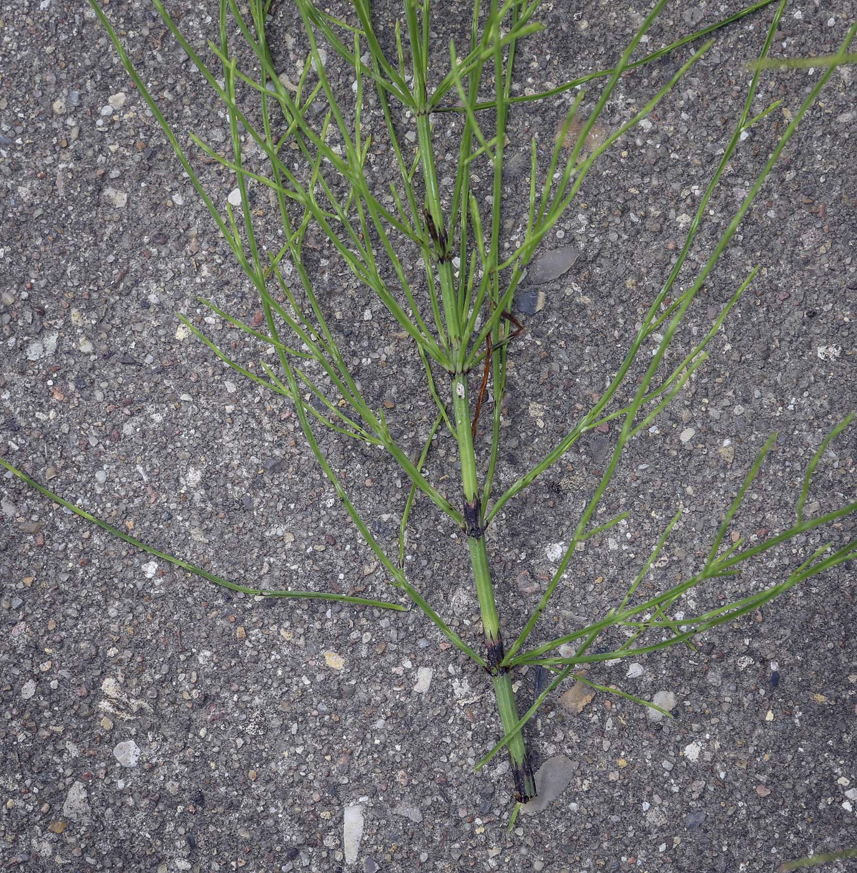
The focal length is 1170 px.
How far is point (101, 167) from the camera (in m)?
0.292
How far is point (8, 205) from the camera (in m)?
0.292
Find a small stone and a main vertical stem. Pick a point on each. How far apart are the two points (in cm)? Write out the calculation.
Small stone: at (352, 832), depth ≈ 28.6 cm
Main vertical stem: at (488, 593), depth ≈ 27.6 cm
Offset in the image plane ≈ 6.8 cm
Depth offset = 28.6 − 27.6 = 1.0 cm
Straight-line distance = √(offset in the image plane² + depth offset²) = √(6.8² + 1.0²) = 6.9 cm
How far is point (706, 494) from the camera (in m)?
0.285
